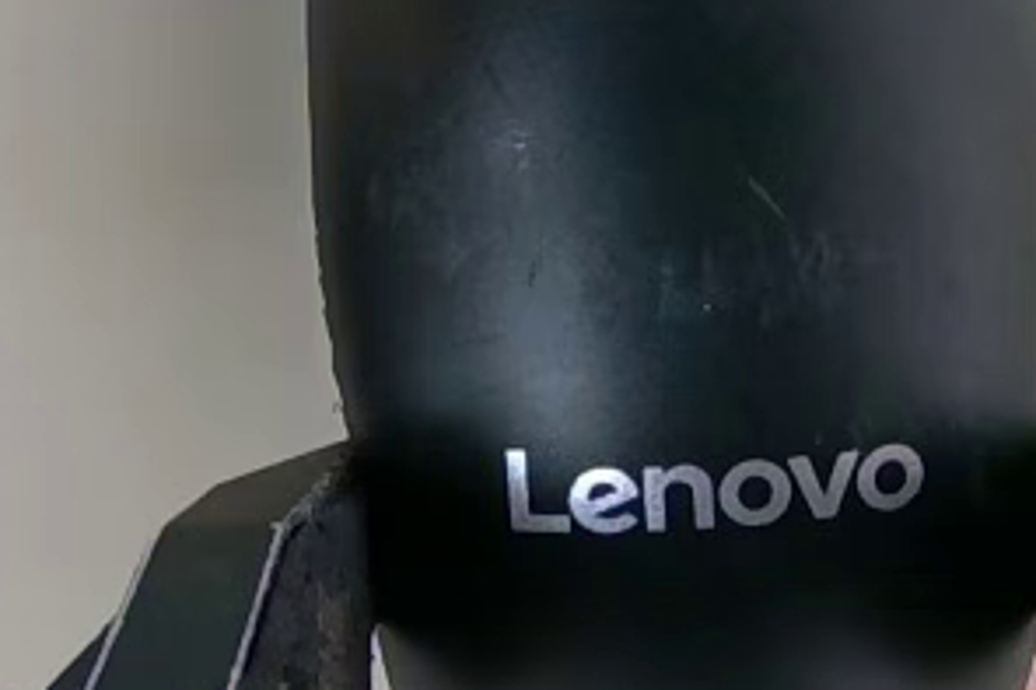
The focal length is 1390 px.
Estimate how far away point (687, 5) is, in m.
0.089
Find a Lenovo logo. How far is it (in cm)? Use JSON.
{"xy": [677, 495], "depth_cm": 8.6}
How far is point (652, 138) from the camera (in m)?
0.088
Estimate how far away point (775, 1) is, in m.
0.090
